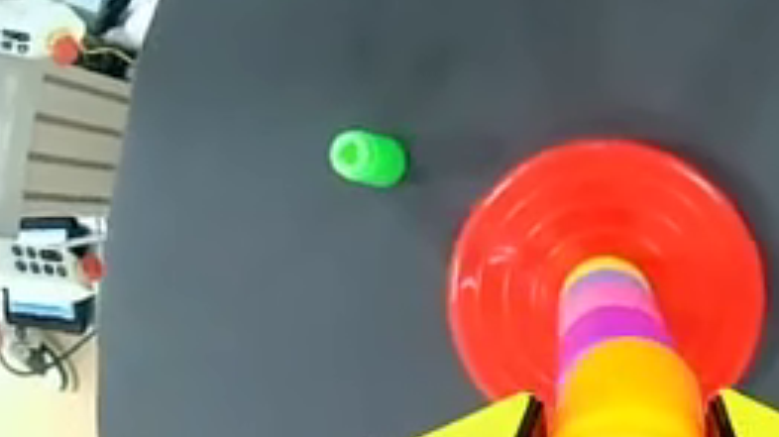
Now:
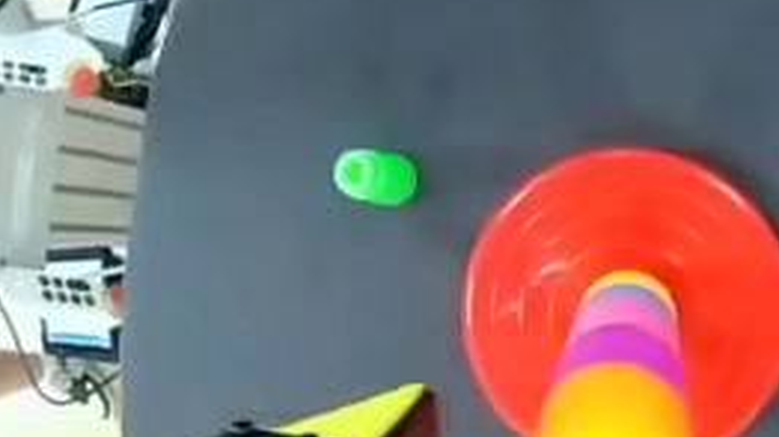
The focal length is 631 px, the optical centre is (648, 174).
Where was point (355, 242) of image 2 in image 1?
[341, 221]
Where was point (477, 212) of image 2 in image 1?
[464, 197]
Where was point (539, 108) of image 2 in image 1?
[527, 98]
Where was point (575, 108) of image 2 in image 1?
[561, 100]
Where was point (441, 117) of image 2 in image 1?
[431, 102]
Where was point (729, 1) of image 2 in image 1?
[712, 5]
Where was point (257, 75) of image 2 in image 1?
[248, 53]
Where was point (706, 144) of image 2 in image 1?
[684, 139]
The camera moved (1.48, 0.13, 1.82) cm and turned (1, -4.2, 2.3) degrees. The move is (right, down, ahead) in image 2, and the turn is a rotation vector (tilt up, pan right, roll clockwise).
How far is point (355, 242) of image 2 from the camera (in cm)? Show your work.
In image 1: (341, 221)
Lens distortion: too large to triangulate
Depth by eye: about 33.3 cm
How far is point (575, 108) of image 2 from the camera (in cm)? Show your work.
In image 1: (561, 100)
Lens distortion: small
Corrected for the turn = (561, 100) rotated by (-1, 4.2, -2.3) degrees = (605, 114)
Disparity in x = 605 - 575 = 30 px
Pixels from centre = 605 - 648 = -43 px
Depth = (focal length * move right - pixels from centre * move ahead) / disparity = (631 * 1.48 - (-43) * 1.82) / 30 = (933.88 - (-78.26)) / 30 = 1012.14 / 30 = 33.7 cm
